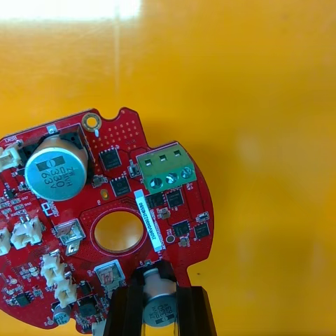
Length of the straight line joining the small silver capacitor located at (160,308) and the round red circuit board located at (86,217)?
(1) 15.6 centimetres
(2) 8.1 centimetres
(3) 4.2 centimetres
(4) 2.2 centimetres

3

Estimate the distance between the camera and the round red circuit board located at (86,217).
(1) 10.1 centimetres
(2) 15.1 centimetres

1

From point (52,59), how far is point (30,99)?
(1) 2.1 centimetres
(2) 3.3 centimetres

1

In the actual world, point (23,221) is how far from point (223,85)?
(1) 9.8 centimetres
(2) 3.6 centimetres
(3) 5.9 centimetres
(4) 16.2 centimetres

1

